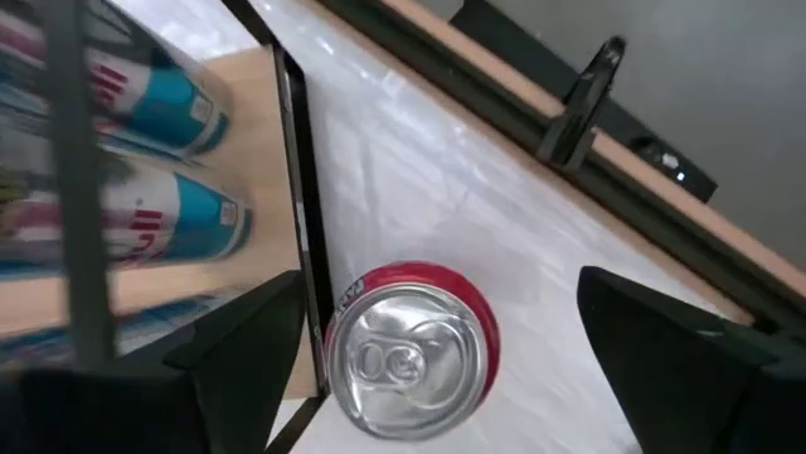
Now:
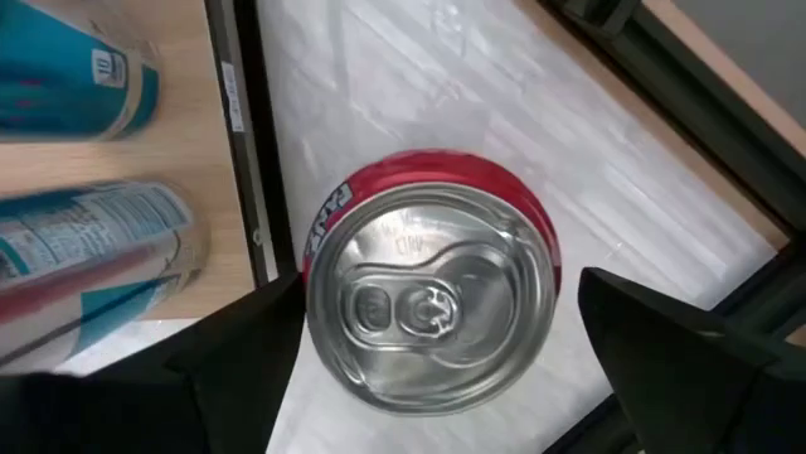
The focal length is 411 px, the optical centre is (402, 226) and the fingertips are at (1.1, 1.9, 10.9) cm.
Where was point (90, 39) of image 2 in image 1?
[220, 196]
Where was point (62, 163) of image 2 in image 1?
[180, 278]
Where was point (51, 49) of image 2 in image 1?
[203, 206]
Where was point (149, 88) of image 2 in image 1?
[246, 223]
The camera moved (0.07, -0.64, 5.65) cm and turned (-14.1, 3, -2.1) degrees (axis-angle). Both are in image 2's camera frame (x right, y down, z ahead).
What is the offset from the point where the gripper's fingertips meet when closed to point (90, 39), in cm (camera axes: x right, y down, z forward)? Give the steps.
In image 1: (220, 196)
Lens distortion: small
Without the rotation = (220, 196) rotated by (14.1, -3, 2.1) degrees = (186, 80)
Shift in x = 186 - 90 = 96 px
Pixels from centre = 186 - 402 = -216 px
Depth = (focal length · move right - pixels from centre · move ahead) / shift = (411 · 0.07 - (-216) · 5.65) / 96 = (28.77 - (-1220.4)) / 96 = 1249.17 / 96 = 13.0 cm
Right of the camera ≈ -10.0 cm
Down from the camera ≈ -6.0 cm
From the fingertips = (right, down, depth) - fingertips = (-10.0, -6.0, 13.0) - (1.1, 1.9, 10.9) = (-11.1, -7.9, 2.1) cm
Between the fingers? no
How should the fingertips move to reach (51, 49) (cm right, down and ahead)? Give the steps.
In image 1: (203, 206)
Lens distortion: small
Without the rotation = (203, 206) rotated by (14.1, -3, 2.1) degrees = (168, 91)
Shift in x = 168 - 51 = 117 px
Pixels from centre = 168 - 402 = -234 px
Depth = (focal length · move right - pixels from centre · move ahead) / shift = (411 · 0.07 - (-234) · 5.65) / 117 = (28.77 - (-1322.1)) / 117 = 1350.87 / 117 = 11.5 cm
Right of the camera ≈ -10.0 cm
Down from the camera ≈ -5.0 cm
From the fingertips = (right, down, depth) - fingertips = (-10.0, -5.0, 11.5) - (1.1, 1.9, 10.9) = (-11.1, -6.9, 0.6) cm
Between the fingers? no
